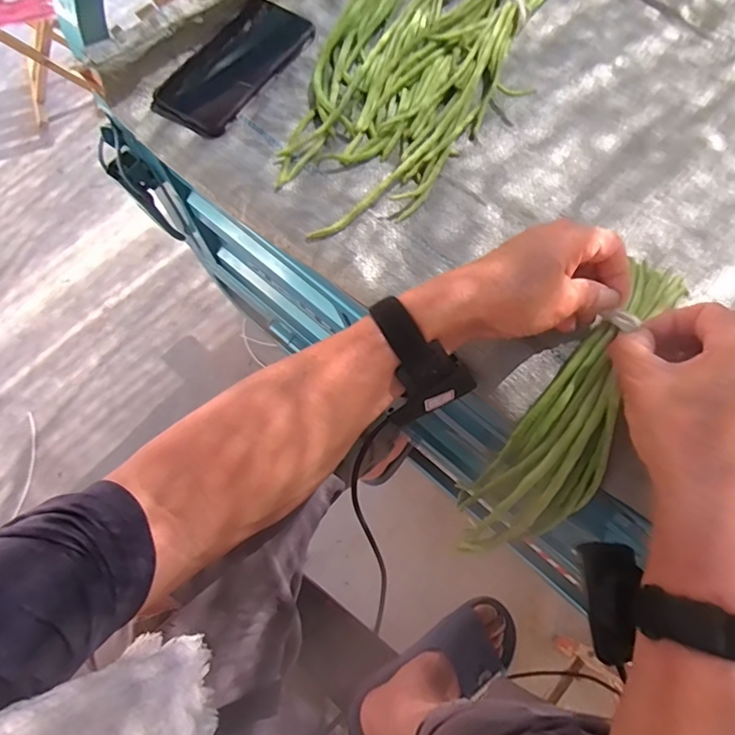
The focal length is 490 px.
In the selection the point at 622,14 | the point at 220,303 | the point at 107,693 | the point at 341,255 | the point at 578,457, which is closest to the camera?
the point at 107,693

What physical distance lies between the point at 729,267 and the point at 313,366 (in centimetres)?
38.1

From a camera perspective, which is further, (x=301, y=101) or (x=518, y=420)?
(x=301, y=101)

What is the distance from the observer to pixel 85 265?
1.397m

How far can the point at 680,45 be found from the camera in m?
0.534

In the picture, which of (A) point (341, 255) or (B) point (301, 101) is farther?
(B) point (301, 101)

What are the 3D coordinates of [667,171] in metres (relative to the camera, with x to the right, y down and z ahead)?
(0.282, -0.184, 0.464)

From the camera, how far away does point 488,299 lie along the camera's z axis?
310mm

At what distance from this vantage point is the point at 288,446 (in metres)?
0.303

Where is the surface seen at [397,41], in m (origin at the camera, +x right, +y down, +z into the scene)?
(0.030, -0.328, 0.496)

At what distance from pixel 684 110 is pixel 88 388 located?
1.349m

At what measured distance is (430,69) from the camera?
494 mm

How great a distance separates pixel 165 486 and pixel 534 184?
401mm

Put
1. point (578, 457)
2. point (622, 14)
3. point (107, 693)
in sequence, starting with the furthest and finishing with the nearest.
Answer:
1. point (622, 14)
2. point (578, 457)
3. point (107, 693)

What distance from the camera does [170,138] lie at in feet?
1.516

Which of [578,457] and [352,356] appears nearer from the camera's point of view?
[352,356]

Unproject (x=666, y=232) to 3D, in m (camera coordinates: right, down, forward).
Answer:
(0.267, -0.120, 0.440)

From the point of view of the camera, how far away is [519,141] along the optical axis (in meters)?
0.477

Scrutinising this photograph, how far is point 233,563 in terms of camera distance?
1.217 ft

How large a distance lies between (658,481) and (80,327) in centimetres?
141.8

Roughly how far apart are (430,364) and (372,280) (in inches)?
4.90

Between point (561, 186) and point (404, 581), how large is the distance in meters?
0.991

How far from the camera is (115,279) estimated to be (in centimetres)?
138.8
